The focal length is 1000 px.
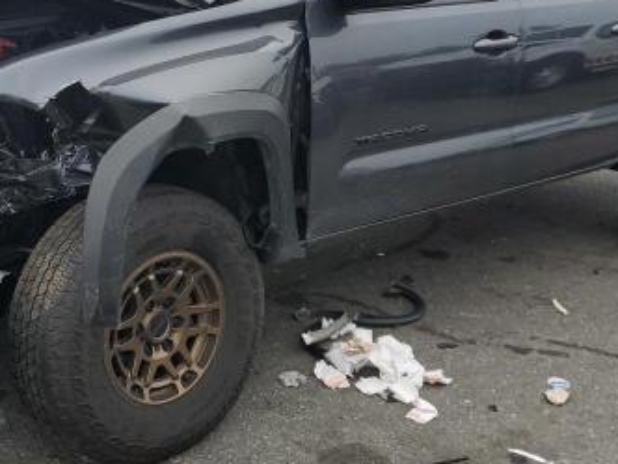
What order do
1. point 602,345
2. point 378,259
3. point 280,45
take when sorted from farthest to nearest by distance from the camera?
point 378,259
point 602,345
point 280,45

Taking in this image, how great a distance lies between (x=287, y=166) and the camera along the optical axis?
3.30m

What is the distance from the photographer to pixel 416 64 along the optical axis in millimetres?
3706

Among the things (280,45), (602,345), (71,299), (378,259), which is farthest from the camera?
(378,259)

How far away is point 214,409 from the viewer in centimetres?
324

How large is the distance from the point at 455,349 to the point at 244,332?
1209 millimetres

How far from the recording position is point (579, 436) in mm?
3536

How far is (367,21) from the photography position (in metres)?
3.56

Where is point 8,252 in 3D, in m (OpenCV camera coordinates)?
(-0.95, 0.07, 3.11)

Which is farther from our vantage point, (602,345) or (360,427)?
(602,345)

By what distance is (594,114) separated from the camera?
4692 mm

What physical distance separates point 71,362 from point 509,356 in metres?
1.99

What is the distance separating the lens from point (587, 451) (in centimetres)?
344

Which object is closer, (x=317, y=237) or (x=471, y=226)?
(x=317, y=237)

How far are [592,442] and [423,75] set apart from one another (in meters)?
1.40

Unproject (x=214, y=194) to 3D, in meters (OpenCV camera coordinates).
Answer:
(-0.32, -0.13, 3.39)

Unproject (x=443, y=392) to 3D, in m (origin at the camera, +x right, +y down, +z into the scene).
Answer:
(0.49, 0.59, 3.80)

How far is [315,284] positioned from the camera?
480 centimetres

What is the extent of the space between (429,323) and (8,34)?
2.18 m

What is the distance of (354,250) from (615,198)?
220cm

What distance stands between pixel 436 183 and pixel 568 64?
949 mm

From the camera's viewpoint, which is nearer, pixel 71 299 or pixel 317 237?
pixel 71 299

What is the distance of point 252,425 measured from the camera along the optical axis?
3.45m
